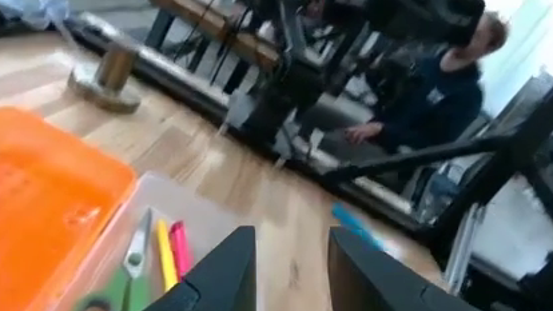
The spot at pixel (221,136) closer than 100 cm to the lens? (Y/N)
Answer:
Y
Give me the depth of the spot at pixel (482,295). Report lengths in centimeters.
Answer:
about 77.5 cm
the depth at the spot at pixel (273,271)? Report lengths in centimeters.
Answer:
about 44.4 cm
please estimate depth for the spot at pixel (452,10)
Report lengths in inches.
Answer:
about 20.4 in
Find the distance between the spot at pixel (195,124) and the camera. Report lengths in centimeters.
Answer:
about 66.8 cm
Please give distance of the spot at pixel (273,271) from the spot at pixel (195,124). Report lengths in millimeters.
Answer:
about 305 mm
